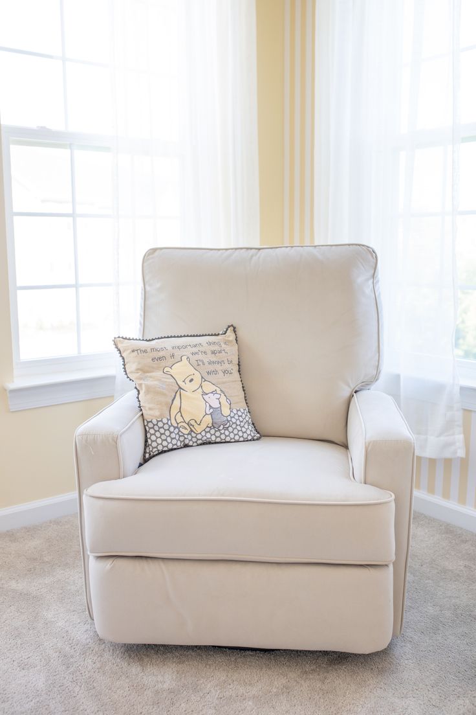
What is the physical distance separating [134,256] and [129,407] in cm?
88

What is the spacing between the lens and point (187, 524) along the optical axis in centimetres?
152

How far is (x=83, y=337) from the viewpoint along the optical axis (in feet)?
8.68

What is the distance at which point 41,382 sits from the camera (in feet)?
8.00

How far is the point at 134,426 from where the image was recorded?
5.82 feet

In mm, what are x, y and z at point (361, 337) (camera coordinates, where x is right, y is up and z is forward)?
(409, 65, 2070)

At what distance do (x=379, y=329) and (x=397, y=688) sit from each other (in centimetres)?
109

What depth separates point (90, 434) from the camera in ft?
5.33

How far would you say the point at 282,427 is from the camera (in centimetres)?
205

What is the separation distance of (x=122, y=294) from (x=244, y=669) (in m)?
1.51

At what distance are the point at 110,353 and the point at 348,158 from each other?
1293 millimetres

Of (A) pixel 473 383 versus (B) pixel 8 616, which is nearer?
(B) pixel 8 616

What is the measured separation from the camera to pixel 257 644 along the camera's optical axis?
5.16 ft

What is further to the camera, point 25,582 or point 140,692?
point 25,582

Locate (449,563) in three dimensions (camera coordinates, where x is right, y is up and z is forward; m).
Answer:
(0.72, -0.70, 2.13)

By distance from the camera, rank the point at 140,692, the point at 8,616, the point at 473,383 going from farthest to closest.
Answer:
1. the point at 473,383
2. the point at 8,616
3. the point at 140,692

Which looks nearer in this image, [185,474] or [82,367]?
[185,474]

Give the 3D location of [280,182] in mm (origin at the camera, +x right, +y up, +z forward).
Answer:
(207, 854, 3064)

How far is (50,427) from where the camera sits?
98.6 inches

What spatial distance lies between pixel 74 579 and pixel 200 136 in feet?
5.92

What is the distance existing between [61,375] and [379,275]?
135 cm

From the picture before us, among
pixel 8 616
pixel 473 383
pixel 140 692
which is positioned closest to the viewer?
pixel 140 692

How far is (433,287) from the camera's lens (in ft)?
7.68
